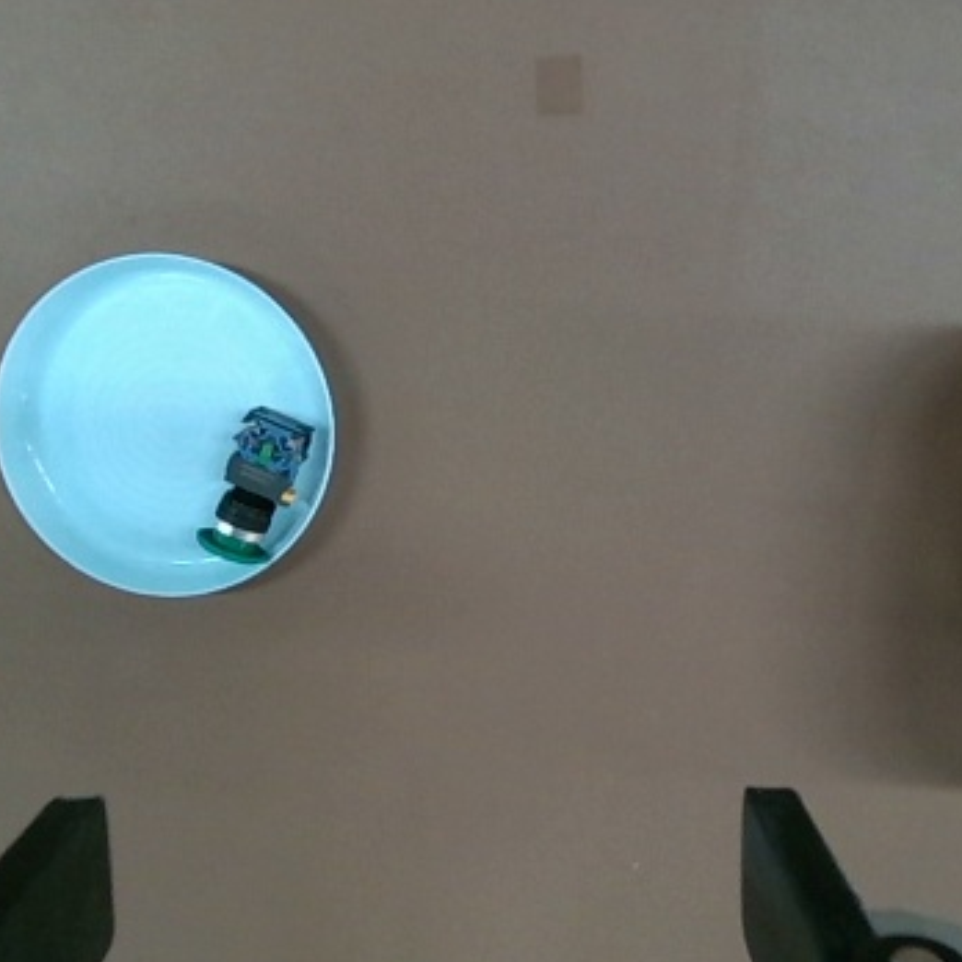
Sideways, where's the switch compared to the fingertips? 117 mm to the left
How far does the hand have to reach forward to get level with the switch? about 395 mm
